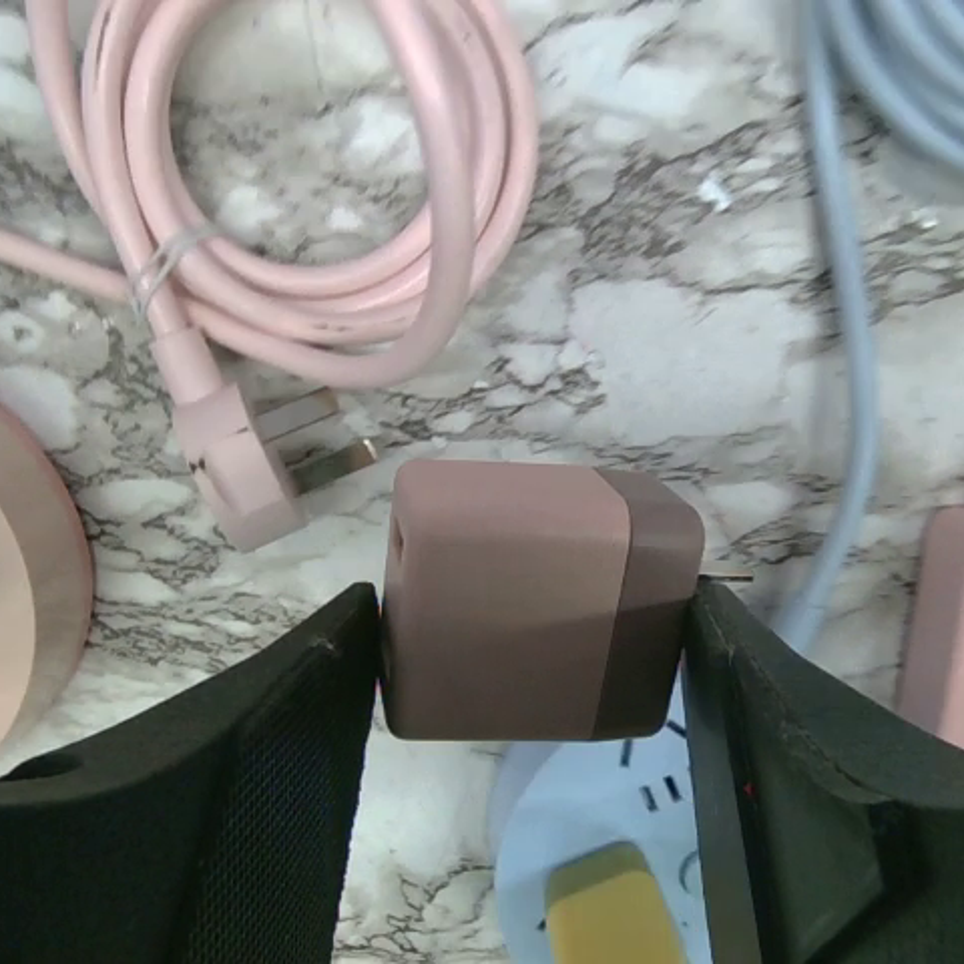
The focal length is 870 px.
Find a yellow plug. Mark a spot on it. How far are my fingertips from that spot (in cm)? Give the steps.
Where the fingertips would meet: at (531, 601), depth ≈ 14.9 cm
Yellow plug: at (611, 922), depth ≈ 18.7 cm
Ahead = object depth - fingertip depth = 18.7 - 14.9 = 3.8 cm
Right of the fingertips ≈ 1.5 cm
Down from the fingertips ≈ 7.5 cm
Distance = sqrt(ahead^2 + right^2 + down^2) = sqrt(3.8^2 + 1.5^2 + 7.5^2) = 8.5 cm
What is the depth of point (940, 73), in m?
0.19
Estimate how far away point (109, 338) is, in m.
0.20
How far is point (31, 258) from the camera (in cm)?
19.2
